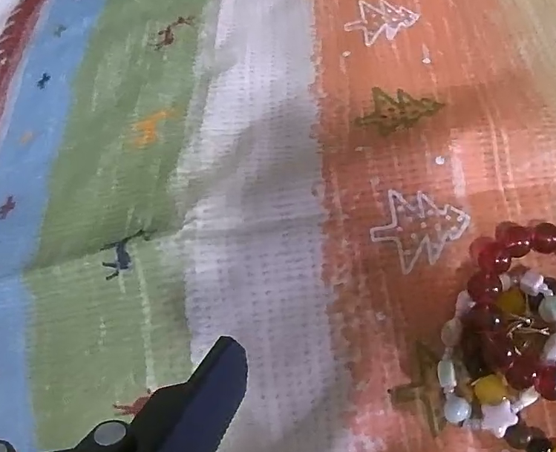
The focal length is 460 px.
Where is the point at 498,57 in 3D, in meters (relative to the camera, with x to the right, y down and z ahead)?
(0.110, -0.089, 0.205)

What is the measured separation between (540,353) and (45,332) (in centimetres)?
24.8

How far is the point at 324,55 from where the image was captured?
240 mm

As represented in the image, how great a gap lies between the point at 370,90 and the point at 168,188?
0.378 feet

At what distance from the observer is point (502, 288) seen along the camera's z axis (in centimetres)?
16.3

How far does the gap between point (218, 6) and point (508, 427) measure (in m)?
0.298

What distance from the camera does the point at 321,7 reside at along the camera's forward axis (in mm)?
256

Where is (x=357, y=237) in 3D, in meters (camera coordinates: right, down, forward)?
(0.034, 0.005, 0.192)

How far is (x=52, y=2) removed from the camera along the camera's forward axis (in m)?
0.399

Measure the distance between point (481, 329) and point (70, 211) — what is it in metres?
0.231

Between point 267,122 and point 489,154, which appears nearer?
point 489,154

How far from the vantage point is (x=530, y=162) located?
0.177 metres

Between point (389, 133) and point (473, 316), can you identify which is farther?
point (389, 133)

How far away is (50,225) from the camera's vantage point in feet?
0.854

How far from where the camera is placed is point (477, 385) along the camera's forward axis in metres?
0.151

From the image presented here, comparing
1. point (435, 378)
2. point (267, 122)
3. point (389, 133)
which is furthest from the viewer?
point (267, 122)

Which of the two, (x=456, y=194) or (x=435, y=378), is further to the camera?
(x=456, y=194)

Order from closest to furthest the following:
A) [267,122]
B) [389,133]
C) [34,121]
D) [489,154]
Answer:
[489,154] < [389,133] < [267,122] < [34,121]

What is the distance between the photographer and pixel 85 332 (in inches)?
8.67

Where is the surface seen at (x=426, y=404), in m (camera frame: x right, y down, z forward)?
(0.053, 0.068, 0.157)

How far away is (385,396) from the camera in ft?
0.533

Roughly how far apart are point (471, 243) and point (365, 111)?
85 mm

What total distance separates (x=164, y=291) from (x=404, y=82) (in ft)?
0.512
